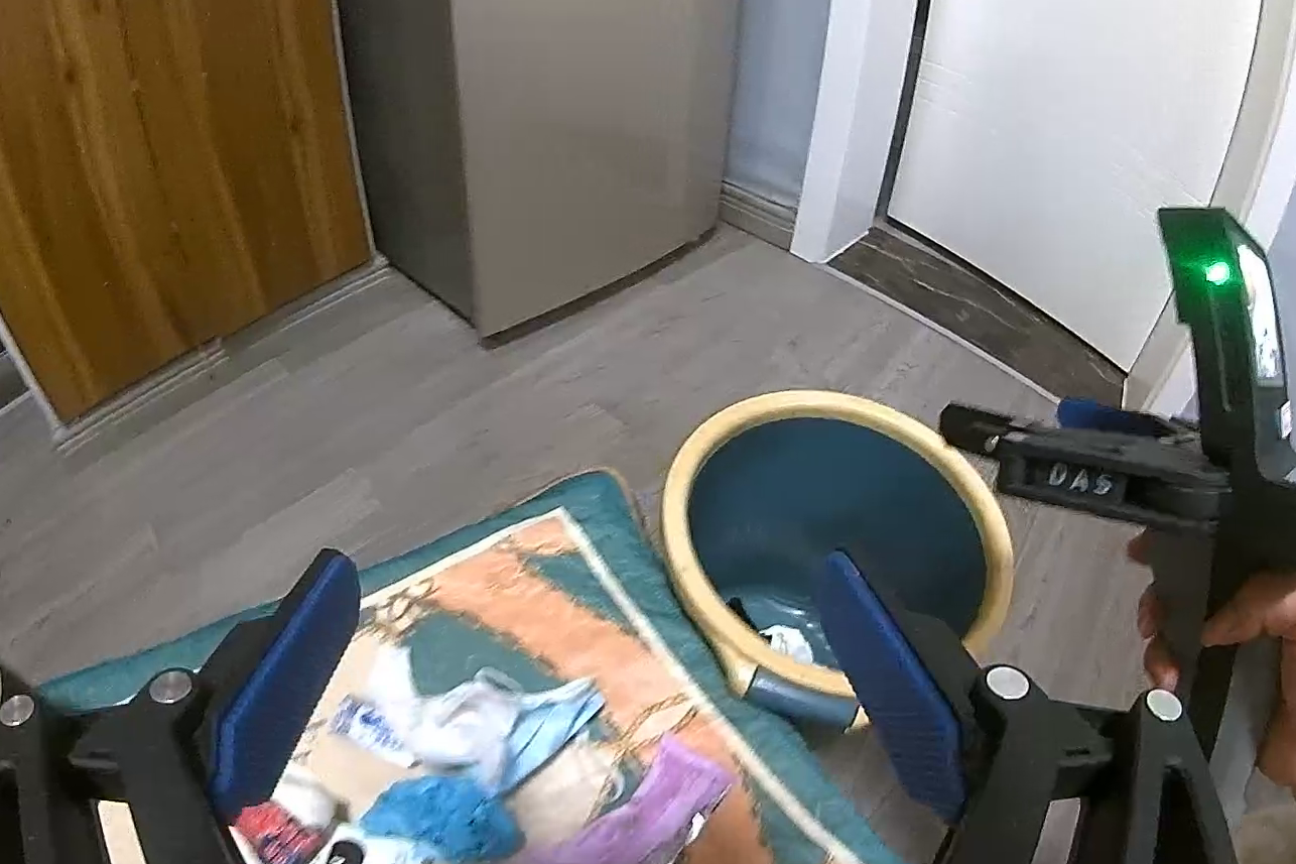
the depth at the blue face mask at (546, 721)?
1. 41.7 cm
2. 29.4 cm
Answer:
2. 29.4 cm
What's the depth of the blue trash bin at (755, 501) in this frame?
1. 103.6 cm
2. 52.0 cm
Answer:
2. 52.0 cm
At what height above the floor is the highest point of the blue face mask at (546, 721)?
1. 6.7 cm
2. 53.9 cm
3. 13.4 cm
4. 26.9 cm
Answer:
4. 26.9 cm
